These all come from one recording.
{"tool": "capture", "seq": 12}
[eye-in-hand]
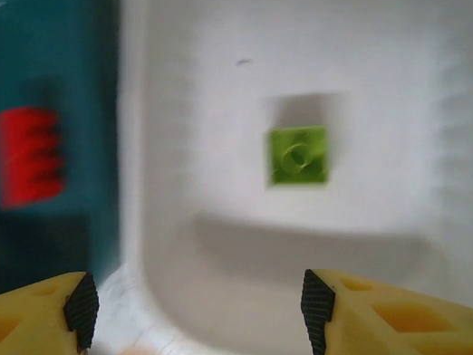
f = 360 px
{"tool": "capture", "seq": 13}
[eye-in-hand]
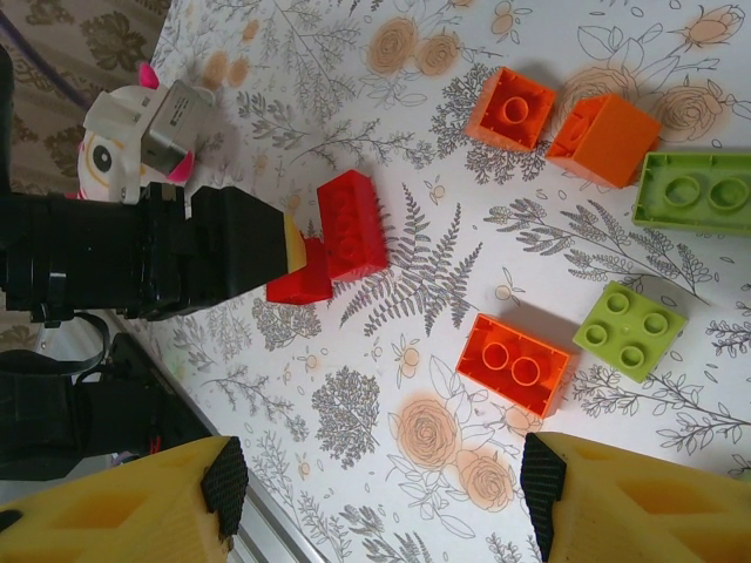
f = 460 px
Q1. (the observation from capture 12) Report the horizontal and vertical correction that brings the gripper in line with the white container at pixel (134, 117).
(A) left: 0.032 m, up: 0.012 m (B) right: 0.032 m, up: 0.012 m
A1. A

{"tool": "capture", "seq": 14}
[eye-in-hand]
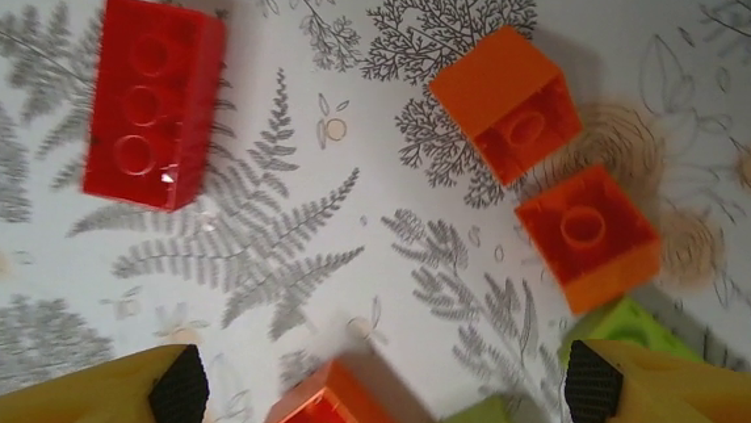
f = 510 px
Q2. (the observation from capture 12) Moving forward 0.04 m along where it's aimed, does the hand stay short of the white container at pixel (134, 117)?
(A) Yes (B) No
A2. A

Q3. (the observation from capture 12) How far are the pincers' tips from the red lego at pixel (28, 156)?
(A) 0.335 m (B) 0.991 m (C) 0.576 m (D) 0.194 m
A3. D

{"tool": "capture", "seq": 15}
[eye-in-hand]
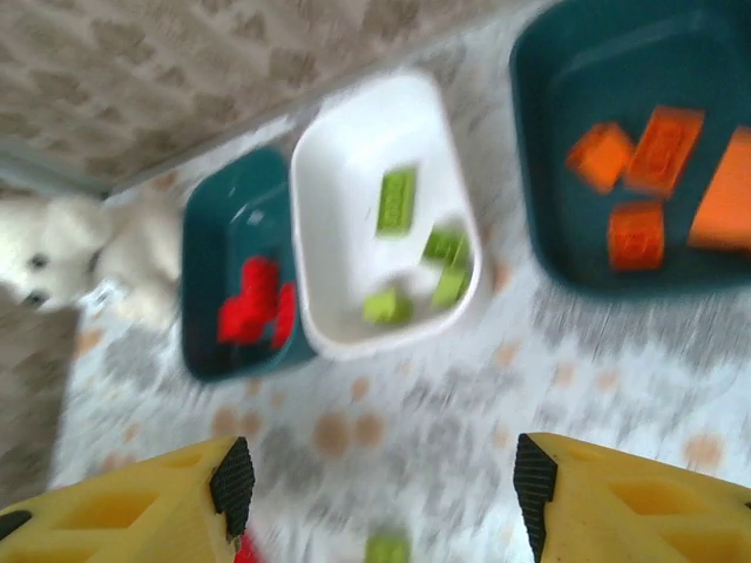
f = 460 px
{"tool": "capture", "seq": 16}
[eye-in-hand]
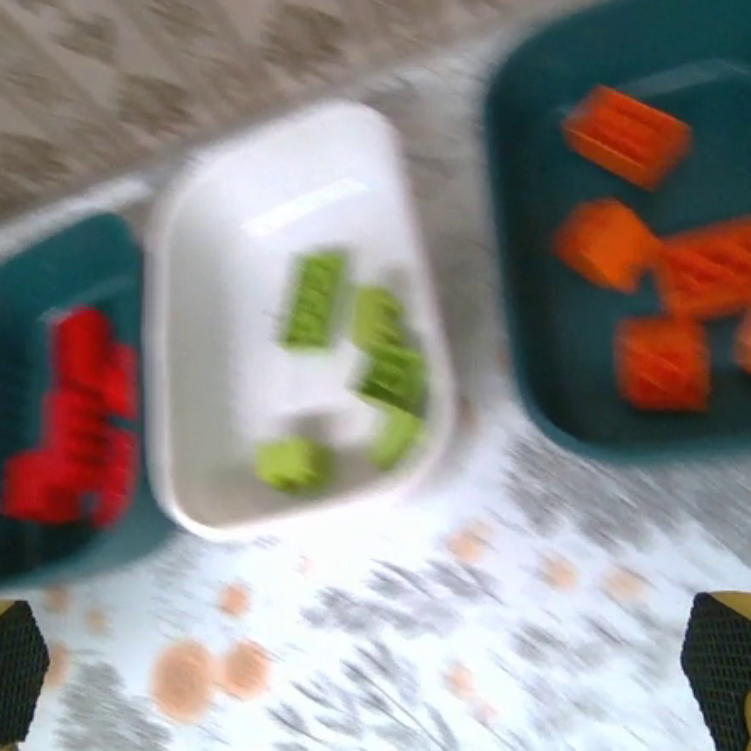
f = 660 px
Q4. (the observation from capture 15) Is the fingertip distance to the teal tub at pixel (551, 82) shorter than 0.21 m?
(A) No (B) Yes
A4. A

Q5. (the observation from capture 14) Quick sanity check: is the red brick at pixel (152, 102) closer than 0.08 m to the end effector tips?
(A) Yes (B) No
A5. B

